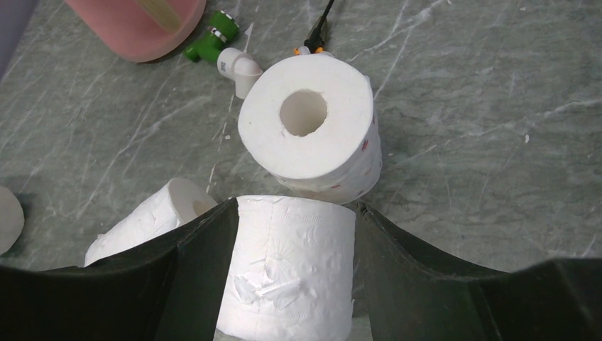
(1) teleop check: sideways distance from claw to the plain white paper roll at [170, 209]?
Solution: About 11.3 cm left, I think.
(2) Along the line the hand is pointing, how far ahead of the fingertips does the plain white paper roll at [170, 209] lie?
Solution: 6.2 cm ahead.
